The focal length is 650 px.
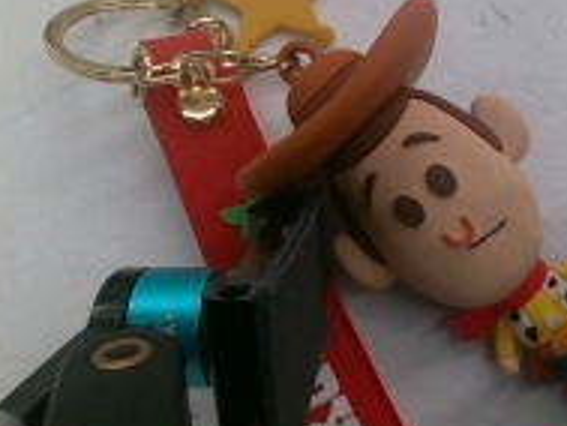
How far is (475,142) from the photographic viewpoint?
0.291 ft

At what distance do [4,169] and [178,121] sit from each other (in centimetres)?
3.4

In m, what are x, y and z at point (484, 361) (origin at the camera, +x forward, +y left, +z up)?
(0.103, -0.033, -0.025)

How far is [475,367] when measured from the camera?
10.3cm

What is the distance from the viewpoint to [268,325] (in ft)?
0.236

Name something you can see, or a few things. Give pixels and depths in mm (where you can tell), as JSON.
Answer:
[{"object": "cowboy figure keychain", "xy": [451, 223], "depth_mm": 96}, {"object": "gold split ring", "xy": [97, 34]}]

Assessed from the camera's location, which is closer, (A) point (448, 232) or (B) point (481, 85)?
(A) point (448, 232)

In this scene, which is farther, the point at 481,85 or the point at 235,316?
the point at 481,85

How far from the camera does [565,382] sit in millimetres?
99

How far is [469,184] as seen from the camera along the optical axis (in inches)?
3.78

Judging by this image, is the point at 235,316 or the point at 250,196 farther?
the point at 250,196

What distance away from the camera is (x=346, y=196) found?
0.306 feet

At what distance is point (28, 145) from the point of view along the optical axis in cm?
13.2

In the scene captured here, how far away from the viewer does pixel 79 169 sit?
0.129 meters

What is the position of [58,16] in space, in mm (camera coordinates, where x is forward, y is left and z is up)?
(141, 44, 39)

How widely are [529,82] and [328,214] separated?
5.2cm

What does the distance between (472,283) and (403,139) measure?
2.5 cm

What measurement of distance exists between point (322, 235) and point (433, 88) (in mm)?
44
